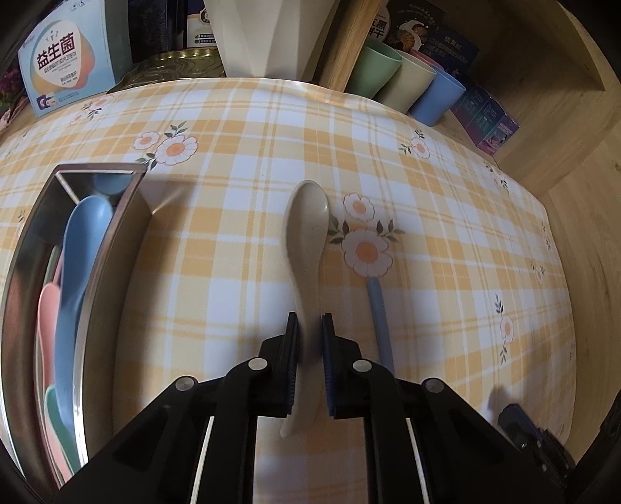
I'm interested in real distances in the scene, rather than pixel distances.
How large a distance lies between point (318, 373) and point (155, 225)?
0.440 ft

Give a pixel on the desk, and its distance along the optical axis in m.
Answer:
(446, 240), 0.193 m

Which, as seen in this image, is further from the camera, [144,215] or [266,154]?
[266,154]

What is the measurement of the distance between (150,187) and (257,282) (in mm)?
111

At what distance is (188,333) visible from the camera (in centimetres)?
11.5

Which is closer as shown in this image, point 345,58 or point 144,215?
point 144,215

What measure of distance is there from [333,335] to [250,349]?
0.160 feet

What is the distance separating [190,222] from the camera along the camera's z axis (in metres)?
0.14

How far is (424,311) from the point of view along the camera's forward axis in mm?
156

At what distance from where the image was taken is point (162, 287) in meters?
0.12

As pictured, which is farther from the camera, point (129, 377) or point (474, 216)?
point (474, 216)

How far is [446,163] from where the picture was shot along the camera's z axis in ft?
0.83

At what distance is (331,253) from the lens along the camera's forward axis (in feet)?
0.51

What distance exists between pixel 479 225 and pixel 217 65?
45.6cm

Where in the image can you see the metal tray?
(98, 279)

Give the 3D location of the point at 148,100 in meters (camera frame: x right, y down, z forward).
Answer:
(-0.183, -0.179, 0.181)

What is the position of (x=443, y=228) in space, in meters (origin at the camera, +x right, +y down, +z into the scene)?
(0.126, -0.028, 0.198)

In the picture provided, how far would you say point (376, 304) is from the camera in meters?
0.15

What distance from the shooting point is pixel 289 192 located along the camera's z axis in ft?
0.56
